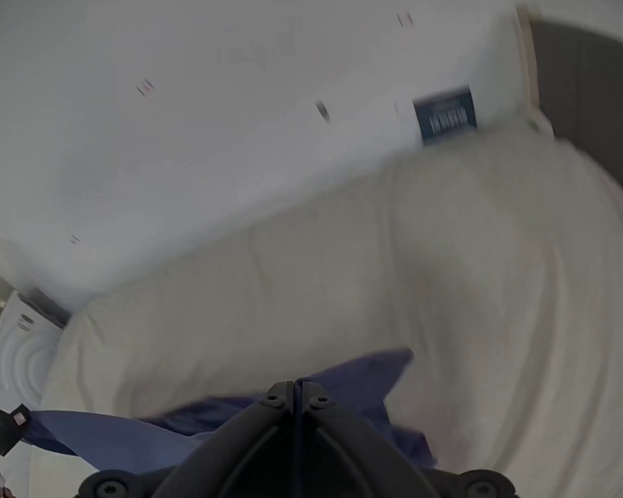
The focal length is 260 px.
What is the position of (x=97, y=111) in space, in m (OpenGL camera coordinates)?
(-0.529, 0.364, -0.461)

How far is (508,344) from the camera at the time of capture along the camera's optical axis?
234 mm

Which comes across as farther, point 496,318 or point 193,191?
point 193,191

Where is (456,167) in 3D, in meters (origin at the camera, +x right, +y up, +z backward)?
(0.293, 0.167, -0.469)

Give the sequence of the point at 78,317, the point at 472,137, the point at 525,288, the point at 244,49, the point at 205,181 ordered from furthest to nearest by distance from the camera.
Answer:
the point at 78,317, the point at 205,181, the point at 472,137, the point at 244,49, the point at 525,288

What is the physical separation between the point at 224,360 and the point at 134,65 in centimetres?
67.1

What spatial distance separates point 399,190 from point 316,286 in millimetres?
251

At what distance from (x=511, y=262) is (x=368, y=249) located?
0.737ft

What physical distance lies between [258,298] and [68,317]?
1337 millimetres

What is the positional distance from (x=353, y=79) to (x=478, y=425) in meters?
0.68

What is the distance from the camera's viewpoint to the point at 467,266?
12.86 inches

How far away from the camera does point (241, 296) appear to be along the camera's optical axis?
1.582 feet

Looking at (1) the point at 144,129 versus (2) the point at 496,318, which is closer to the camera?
(2) the point at 496,318

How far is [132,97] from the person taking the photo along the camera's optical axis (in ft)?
1.54

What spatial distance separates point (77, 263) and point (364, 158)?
1.09m

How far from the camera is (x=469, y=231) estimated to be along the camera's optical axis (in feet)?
1.18

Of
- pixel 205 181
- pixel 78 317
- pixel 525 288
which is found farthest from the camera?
pixel 78 317

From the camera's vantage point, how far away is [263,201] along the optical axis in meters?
0.72

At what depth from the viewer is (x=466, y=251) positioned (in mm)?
342

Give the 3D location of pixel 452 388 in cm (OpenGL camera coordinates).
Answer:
(15.7, -14.9, -23.6)

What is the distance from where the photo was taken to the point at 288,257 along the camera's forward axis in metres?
0.50

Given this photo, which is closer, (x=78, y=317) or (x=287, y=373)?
(x=287, y=373)

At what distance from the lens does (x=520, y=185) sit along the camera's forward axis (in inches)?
14.32
